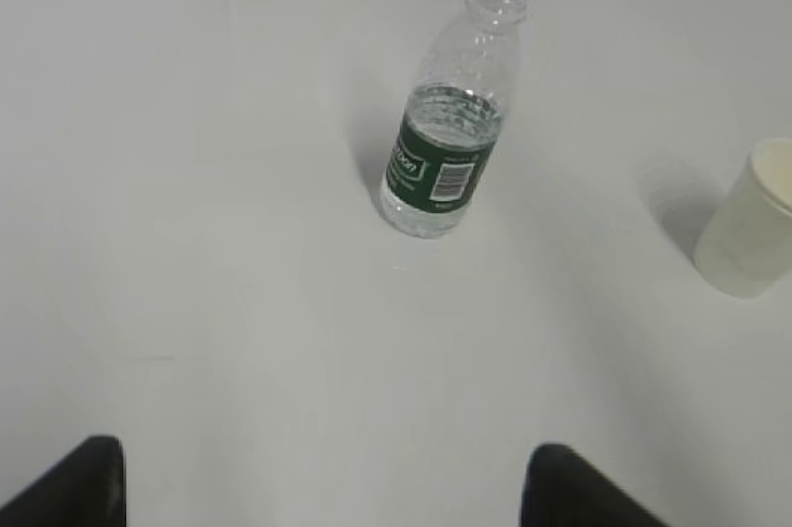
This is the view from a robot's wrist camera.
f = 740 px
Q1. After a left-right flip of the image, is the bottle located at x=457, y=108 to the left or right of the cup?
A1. right

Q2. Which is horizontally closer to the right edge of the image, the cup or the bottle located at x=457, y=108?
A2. the cup

